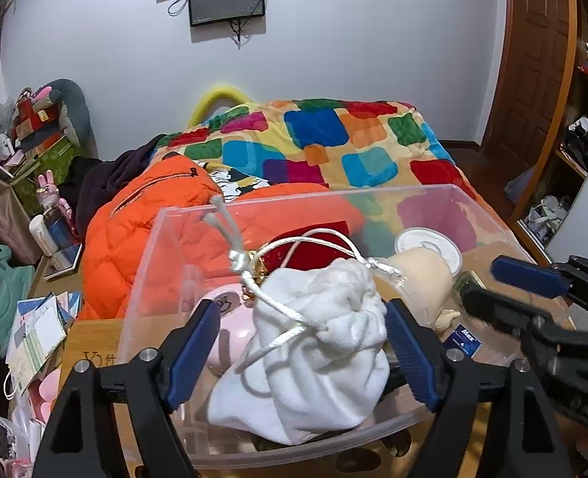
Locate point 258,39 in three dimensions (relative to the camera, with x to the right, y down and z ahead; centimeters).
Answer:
(-20.9, -110.0, 109.5)

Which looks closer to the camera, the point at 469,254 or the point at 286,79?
the point at 469,254

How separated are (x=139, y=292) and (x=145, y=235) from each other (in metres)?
0.17

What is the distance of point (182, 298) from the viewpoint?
0.590 ft

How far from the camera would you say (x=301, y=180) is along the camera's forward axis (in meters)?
0.59

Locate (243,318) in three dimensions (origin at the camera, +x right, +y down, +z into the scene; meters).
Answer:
(-0.028, 0.044, 0.137)

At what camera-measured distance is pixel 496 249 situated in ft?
0.51

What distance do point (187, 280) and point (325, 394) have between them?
155 millimetres

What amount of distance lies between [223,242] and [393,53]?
1750 mm

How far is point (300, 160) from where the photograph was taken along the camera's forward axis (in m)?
0.63

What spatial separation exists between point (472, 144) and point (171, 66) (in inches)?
99.05

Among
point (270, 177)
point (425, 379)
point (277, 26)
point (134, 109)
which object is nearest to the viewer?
point (425, 379)

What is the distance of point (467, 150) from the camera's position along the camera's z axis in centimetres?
186.9

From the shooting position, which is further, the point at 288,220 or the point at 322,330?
the point at 288,220

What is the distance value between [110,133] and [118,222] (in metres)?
1.50

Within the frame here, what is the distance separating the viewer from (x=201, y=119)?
1351 mm

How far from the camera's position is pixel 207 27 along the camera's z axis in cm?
97.0

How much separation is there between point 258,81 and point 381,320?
1.55 metres

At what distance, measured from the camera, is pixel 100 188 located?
592 mm

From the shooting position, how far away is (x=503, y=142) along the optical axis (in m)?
1.51

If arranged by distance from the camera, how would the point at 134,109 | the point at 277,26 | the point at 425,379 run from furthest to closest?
the point at 134,109, the point at 277,26, the point at 425,379

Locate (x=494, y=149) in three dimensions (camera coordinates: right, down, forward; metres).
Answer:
(1.756, -0.785, 1.639)

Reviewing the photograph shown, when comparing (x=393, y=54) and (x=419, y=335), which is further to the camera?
(x=393, y=54)
